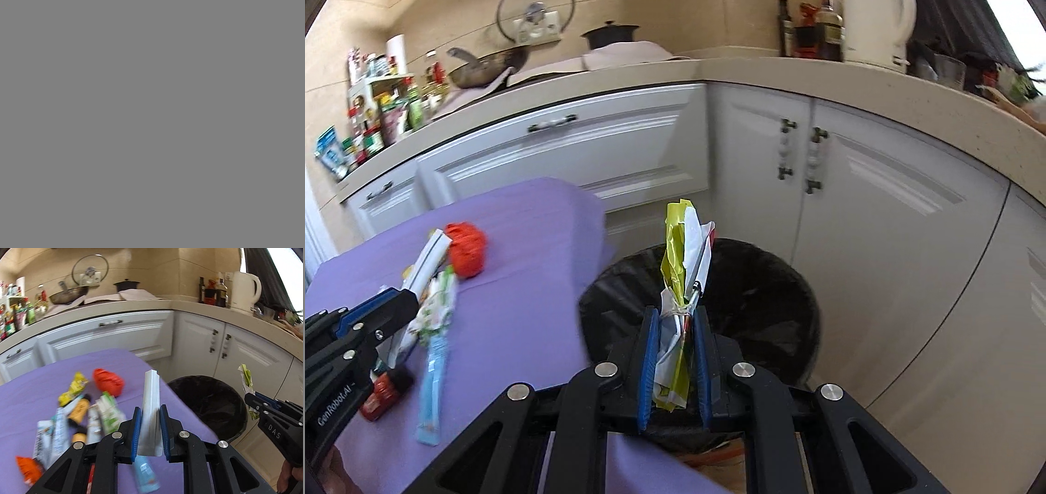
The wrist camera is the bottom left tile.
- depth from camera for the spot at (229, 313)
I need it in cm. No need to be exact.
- About 41 centimetres.
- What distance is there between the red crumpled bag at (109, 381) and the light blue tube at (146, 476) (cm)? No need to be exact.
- Estimated: 17 centimetres.
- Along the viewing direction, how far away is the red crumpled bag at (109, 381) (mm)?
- It's 223 millimetres away.
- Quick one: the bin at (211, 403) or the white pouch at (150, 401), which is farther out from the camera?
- That's the bin.
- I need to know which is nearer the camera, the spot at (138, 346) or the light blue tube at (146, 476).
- That would be the light blue tube at (146, 476).
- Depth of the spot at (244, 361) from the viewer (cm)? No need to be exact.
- I'd say 44 centimetres.
